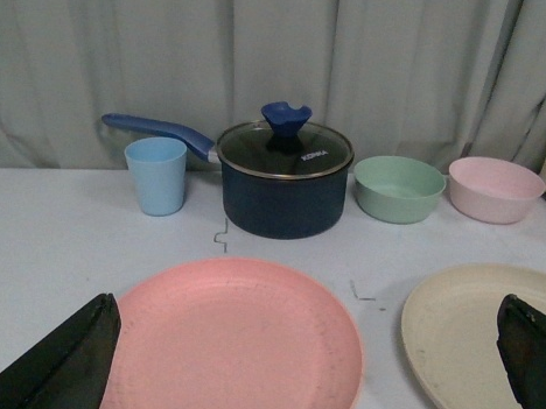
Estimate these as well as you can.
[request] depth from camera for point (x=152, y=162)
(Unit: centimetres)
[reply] About 55.1 centimetres.
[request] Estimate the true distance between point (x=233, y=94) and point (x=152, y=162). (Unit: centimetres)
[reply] Looks like 14.9 centimetres.
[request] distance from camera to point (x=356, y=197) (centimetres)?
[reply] Its depth is about 66.5 centimetres.
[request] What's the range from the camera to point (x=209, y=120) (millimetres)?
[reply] 641 millimetres from the camera.
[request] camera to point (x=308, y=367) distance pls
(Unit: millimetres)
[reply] That's 405 millimetres.
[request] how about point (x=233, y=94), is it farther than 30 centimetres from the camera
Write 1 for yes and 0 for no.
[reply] 1
